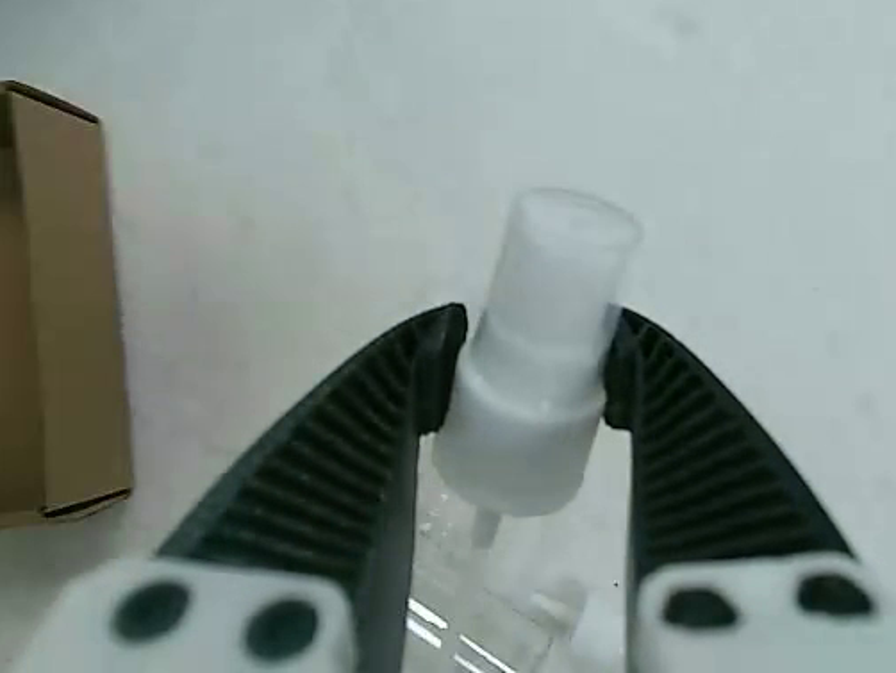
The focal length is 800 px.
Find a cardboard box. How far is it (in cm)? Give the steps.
Location: (41, 300)
Edge pixels: (51, 97), (51, 518)
Apparent size = 518 − 97 = 421 px
True size ≈ 15.6 cm
Distance = focal length × true size ÷ apparent size = 800 × 15.6 ÷ 421 = 29.6 cm
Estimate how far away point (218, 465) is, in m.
0.310
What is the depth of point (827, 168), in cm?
31.0
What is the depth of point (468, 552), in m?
0.299
